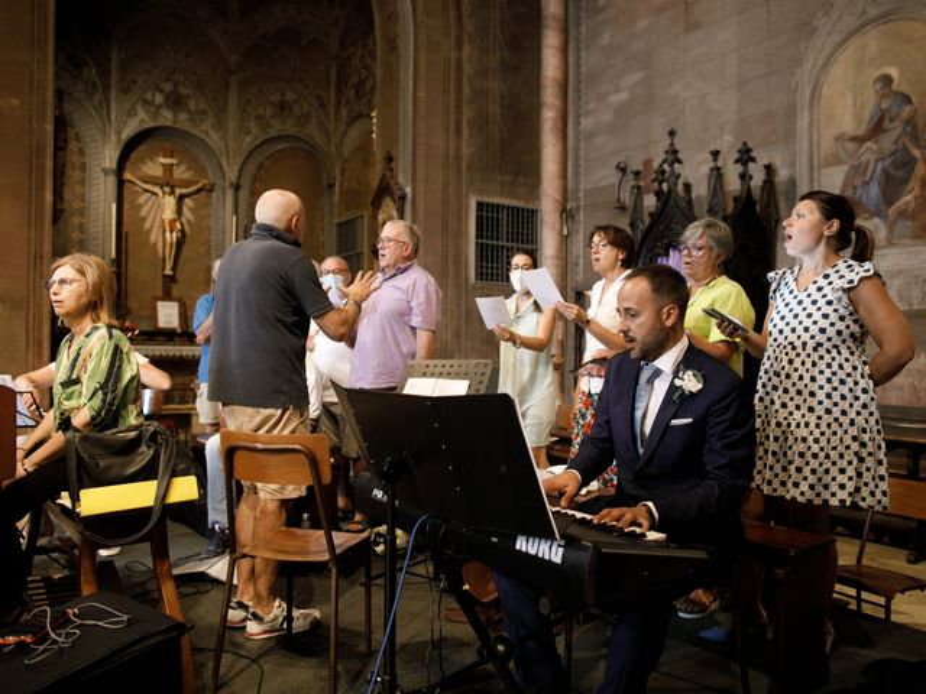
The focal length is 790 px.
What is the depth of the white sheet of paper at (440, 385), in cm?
335.9
